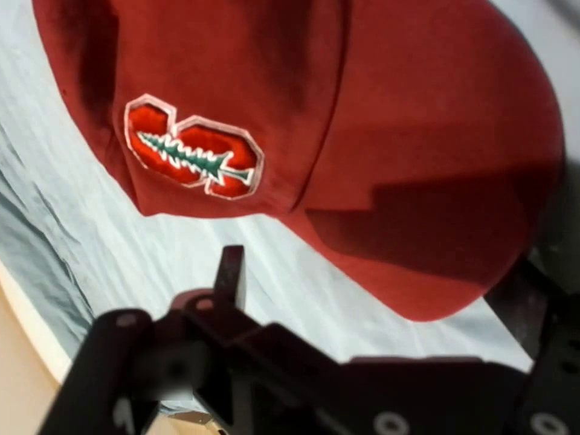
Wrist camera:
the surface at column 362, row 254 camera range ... 17.0 cm.
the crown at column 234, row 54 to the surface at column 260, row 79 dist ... 1.2 cm.
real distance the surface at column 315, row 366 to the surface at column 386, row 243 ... 8.5 cm.
